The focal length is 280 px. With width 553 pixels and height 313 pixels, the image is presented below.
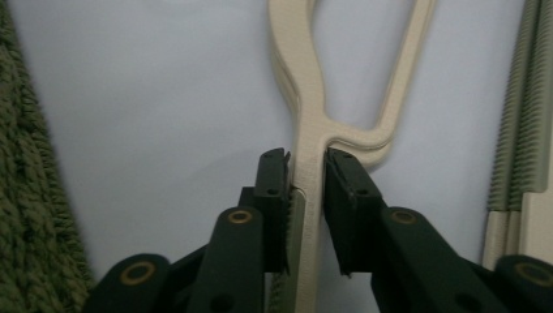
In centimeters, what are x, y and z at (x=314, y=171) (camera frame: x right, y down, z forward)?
(1.2, 0.5, 9.1)

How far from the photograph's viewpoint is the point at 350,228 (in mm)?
73

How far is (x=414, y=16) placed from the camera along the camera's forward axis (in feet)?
0.44

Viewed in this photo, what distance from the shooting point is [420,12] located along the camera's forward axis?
13.3 centimetres

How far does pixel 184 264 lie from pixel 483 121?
4.98 inches

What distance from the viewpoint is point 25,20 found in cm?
14.7

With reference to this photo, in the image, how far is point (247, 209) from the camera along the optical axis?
0.07m

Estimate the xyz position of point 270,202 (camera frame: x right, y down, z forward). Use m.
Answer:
(-0.002, 0.012, 0.071)

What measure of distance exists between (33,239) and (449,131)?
156 mm

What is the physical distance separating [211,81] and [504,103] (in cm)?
12.8

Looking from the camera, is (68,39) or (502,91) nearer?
(502,91)

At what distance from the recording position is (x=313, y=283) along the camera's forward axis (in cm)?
8.0

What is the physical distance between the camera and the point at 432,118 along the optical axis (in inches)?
4.70

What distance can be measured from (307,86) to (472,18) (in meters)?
0.10

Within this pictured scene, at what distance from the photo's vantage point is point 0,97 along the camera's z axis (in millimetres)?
109

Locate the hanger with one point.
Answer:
[313, 188]

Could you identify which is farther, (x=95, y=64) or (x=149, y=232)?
(x=95, y=64)

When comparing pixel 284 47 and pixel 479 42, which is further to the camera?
pixel 479 42
